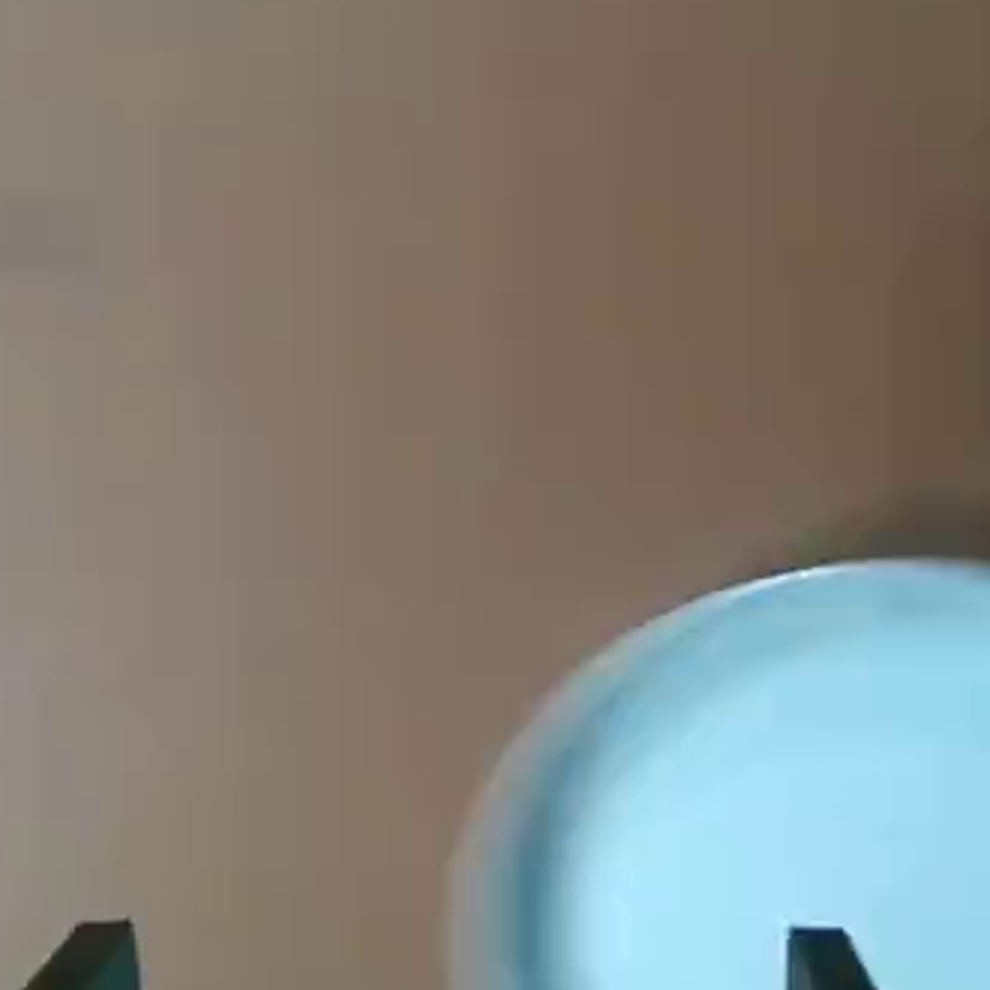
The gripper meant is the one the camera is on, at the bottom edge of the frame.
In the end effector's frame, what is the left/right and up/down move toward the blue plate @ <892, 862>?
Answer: 9.6cm to the right; 4.1cm down
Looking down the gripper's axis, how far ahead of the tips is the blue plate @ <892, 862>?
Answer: 12.6cm
